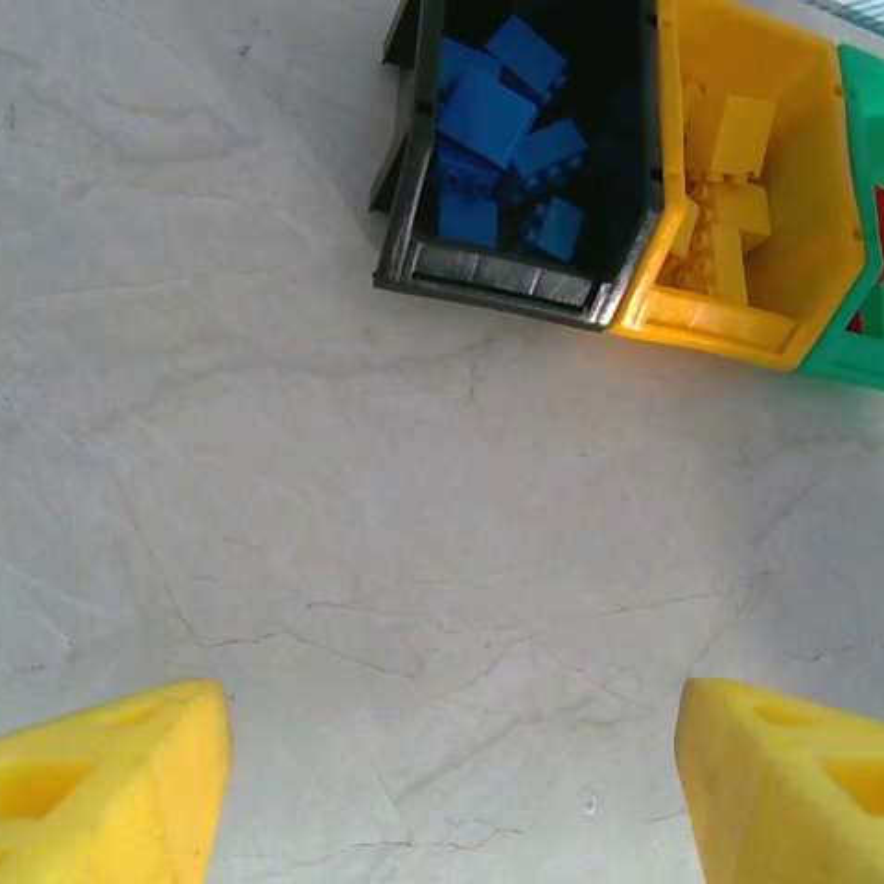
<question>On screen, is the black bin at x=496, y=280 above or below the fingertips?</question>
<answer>above</answer>
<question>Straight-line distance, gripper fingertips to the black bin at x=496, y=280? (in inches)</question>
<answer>10.7 in</answer>
